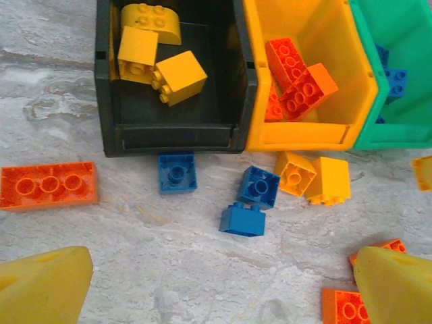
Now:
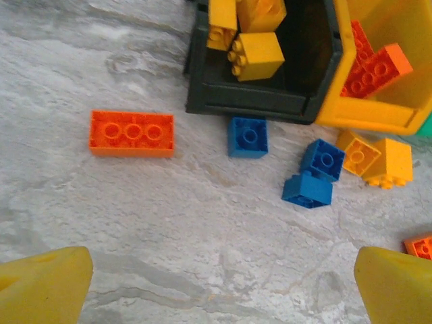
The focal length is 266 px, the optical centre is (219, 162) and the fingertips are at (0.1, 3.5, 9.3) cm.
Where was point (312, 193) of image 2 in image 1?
[244, 225]
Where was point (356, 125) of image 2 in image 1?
[289, 148]
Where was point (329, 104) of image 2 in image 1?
[255, 132]
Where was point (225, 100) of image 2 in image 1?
[144, 140]
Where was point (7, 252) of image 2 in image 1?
out of view
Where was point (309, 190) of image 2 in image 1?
[240, 223]
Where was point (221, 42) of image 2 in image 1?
[142, 74]
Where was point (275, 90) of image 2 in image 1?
[196, 125]
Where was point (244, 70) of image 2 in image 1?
[171, 97]
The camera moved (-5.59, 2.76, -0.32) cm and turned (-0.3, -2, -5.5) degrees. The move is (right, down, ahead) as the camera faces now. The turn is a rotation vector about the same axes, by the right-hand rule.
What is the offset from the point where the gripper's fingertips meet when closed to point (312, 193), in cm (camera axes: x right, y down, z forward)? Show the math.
Match in image 1: (244, 225)
Lens distortion: small
With the camera's turn undone = (244, 225) rotated by (0.3, 2, 5.5) degrees = (247, 226)
Disparity in x = 247 - 312 = -65 px
Pixels from centre = 247 - 219 = 28 px
Depth = (focal length * move right - pixels from centre * move ahead) / disparity = (266 * (-5.59) - 28 * (-0.32)) / (-65) = (-1486.94 - (-8.96)) / (-65) = -1477.98 / (-65) = 22.7 cm
Right of the camera = (x - centre x) * depth / focal length = (312 - 219) * 22.7 / 266 = 7.9 cm
Down from the camera = (y - centre y) * depth / focal length = (193 - 162) * 22.7 / 266 = 2.6 cm
From the fingertips = (right, down, depth) - fingertips = (7.9, 2.6, 22.7) - (0.1, 3.5, 9.3) = (7.8, -0.9, 13.4) cm
Between the fingers? no
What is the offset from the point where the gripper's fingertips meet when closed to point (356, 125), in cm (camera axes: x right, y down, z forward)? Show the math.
Match in image 1: (289, 148)
Lens distortion: small
With the camera's turn undone = (289, 148) rotated by (0.3, 2, 5.5) degrees = (300, 154)
Disparity in x = 300 - 356 = -56 px
Pixels from centre = 300 - 219 = 81 px
Depth = (focal length * move right - pixels from centre * move ahead) / disparity = (266 * (-5.59) - 81 * (-0.32)) / (-56) = (-1486.94 - (-25.92)) / (-56) = -1461.02 / (-56) = 26.1 cm
Right of the camera ≈ 13.6 cm
Down from the camera ≈ -3.6 cm
From the fingertips = (right, down, depth) - fingertips = (13.6, -3.6, 26.1) - (0.1, 3.5, 9.3) = (13.5, -7.1, 16.8) cm
Between the fingers? no
